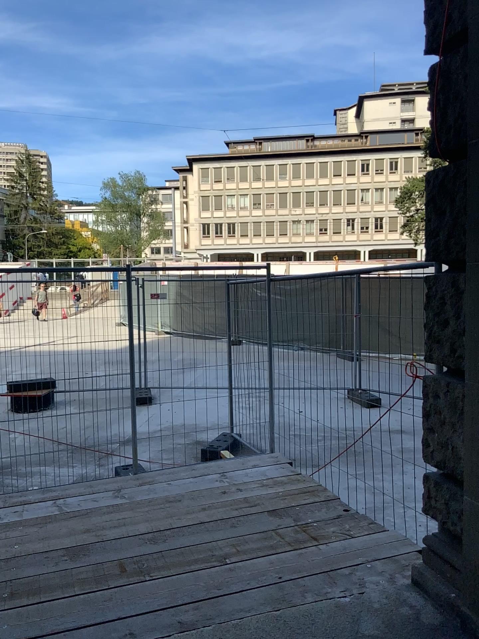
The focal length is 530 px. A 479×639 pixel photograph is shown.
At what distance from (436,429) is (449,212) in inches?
41.5

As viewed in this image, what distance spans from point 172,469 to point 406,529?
2.00 m

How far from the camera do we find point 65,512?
12.2 ft

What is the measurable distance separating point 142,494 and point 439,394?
242cm

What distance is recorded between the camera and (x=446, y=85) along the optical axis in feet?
8.23

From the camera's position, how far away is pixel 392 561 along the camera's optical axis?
9.85 feet

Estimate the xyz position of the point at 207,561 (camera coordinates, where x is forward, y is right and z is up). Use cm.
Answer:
(303, -18, -142)

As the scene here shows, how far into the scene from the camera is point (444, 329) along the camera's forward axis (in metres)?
2.61

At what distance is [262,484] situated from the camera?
4160 mm

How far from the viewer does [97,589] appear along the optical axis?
2.77m

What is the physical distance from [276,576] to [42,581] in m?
1.26

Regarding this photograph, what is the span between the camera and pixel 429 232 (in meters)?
2.63

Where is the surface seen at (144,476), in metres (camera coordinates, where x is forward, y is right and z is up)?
(4.39, -0.78, -1.36)

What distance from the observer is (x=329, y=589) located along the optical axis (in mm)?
2756

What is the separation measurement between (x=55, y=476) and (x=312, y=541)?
2.19 metres

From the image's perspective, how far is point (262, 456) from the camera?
4.97m

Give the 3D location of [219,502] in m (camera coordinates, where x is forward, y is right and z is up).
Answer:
(3.84, -0.14, -1.37)
